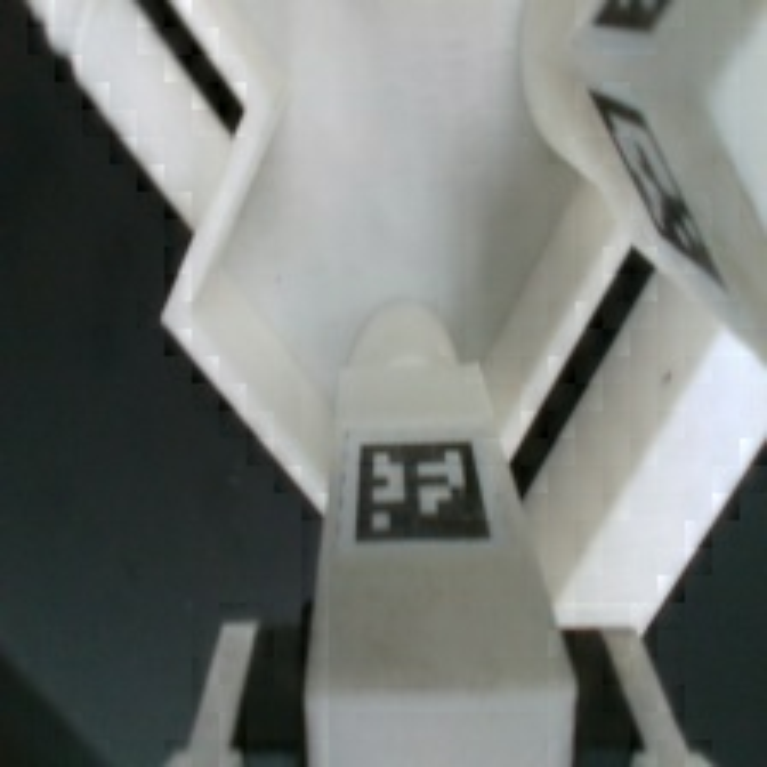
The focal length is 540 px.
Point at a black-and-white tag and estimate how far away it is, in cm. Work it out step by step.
Location: (412, 491)
Edge pixels: (361, 491), (477, 491)
Size in pixels = 477 - 361 = 116 px
Actual size: about 1.8 cm
Depth = focal length * actual size / size in pixels = 540 * 1.8 / 116 = 8.4 cm
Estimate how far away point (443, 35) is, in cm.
12.8
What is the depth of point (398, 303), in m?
0.141
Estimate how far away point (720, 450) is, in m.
0.122
